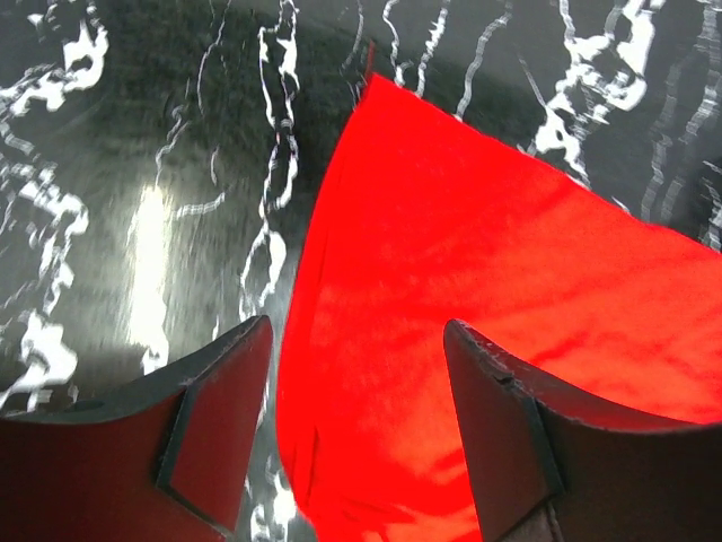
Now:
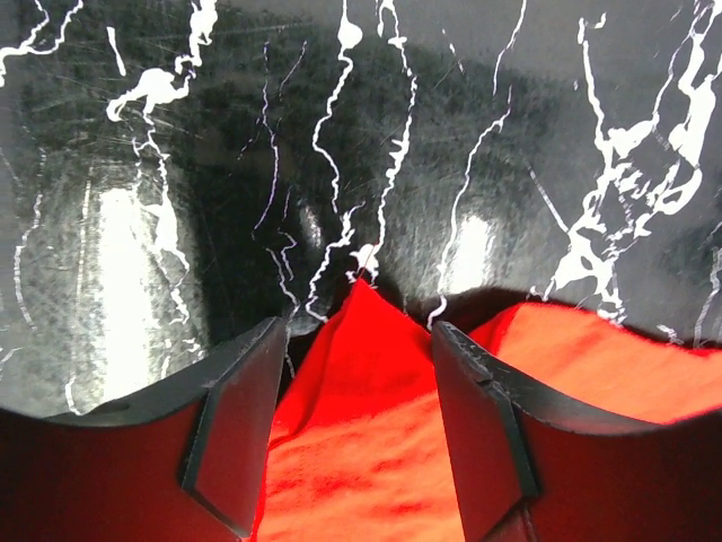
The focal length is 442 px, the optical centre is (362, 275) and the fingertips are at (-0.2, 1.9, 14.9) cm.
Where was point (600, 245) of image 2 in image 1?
[568, 122]
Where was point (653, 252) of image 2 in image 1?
[608, 137]
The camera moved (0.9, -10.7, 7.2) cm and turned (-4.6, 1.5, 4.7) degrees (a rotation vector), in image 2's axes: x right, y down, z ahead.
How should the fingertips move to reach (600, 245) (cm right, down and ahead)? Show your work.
Match in image 1: (568, 122)
Lens distortion: small
With the camera's turn undone = (568, 122) rotated by (4.6, -1.5, -4.7) degrees = (546, 67)
Shift in y = 67 − 245 = -178 px
Pixels from centre = 67 − 275 = -208 px
Depth = (focal length × move down − pixels from centre × move ahead) ÷ shift = (442 × (-10.7) − (-208) × 7.2) ÷ (-178) = (-4729.4 − (-1497.6)) ÷ (-178) = -3231.8 ÷ (-178) = 18.2 cm
Right of the camera ≈ 10.0 cm
Down from the camera ≈ -1.2 cm
Offset = (right, down, depth) − fingertips = (10.0, -1.2, 18.2) − (-0.2, 1.9, 14.9) = (10.2, -3.1, 3.3) cm
Would the fingertips close on that exact spot? no
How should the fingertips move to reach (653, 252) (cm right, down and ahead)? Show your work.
Match in image 1: (608, 137)
Lens distortion: small
With the camera's turn undone = (608, 137) rotated by (4.6, -1.5, -4.7) degrees = (587, 79)
Shift in y = 79 − 252 = -173 px
Pixels from centre = 79 − 275 = -196 px
Depth = (focal length × move down − pixels from centre × move ahead) ÷ shift = (442 × (-10.7) − (-196) × 7.2) ÷ (-173) = (-4729.4 − (-1411.2)) ÷ (-173) = -3318.2 ÷ (-173) = 19.2 cm
Right of the camera ≈ 12.8 cm
Down from the camera ≈ -1.0 cm
Offset = (right, down, depth) − fingertips = (12.8, -1.0, 19.2) − (-0.2, 1.9, 14.9) = (13.0, -2.9, 4.3) cm
Would the fingertips close on that exact spot? no
